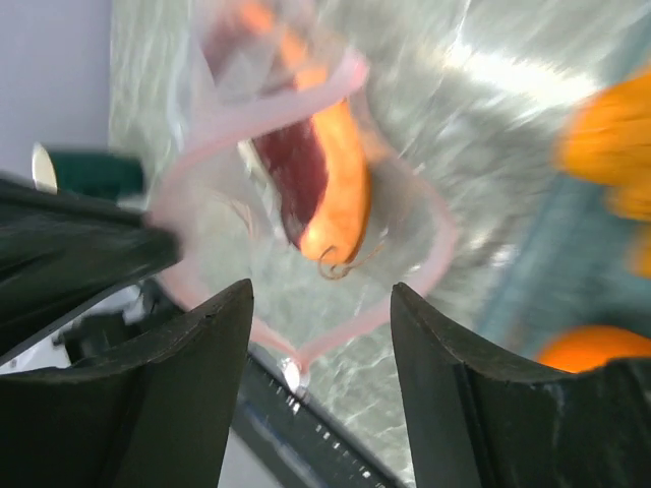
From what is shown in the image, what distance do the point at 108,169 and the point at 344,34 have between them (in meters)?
0.37

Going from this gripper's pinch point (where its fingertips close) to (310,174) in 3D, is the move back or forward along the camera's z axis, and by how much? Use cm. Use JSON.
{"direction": "forward", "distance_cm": 14.2}

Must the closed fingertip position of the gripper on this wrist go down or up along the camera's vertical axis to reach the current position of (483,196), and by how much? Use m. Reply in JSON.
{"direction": "up", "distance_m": 0.048}

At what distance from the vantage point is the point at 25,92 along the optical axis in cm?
54.1

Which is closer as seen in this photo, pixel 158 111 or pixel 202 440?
pixel 202 440

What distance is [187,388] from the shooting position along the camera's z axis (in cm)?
8.7

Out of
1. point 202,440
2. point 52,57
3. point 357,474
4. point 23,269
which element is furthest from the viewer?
point 52,57

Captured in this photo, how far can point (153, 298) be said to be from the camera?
0.57 meters

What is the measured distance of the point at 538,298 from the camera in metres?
0.25

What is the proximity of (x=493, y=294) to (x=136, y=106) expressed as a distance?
50.8 cm

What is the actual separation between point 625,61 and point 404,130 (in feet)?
0.43

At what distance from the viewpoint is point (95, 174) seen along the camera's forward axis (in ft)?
1.64

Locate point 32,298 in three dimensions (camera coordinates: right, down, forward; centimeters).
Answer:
(-9.8, 1.8, 12.8)

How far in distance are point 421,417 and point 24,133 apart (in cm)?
68.5

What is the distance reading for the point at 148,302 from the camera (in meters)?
0.58

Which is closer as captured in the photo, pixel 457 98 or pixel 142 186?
pixel 457 98

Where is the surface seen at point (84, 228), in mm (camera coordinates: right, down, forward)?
(-77, -4, 122)

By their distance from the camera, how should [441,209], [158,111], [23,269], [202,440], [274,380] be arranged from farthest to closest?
[158,111] → [274,380] → [441,209] → [23,269] → [202,440]

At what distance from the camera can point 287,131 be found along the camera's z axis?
306 mm

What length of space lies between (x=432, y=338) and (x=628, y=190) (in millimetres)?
105

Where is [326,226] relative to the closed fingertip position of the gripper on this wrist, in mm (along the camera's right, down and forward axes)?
(0, -29, 126)

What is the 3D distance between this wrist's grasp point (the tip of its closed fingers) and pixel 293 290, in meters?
0.25

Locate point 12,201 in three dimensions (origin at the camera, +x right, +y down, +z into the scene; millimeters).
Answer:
(-94, -12, 115)

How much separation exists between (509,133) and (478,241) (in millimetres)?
71

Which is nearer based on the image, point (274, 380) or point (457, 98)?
point (457, 98)

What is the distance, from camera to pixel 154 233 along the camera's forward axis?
135mm

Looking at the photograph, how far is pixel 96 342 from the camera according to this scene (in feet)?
1.43
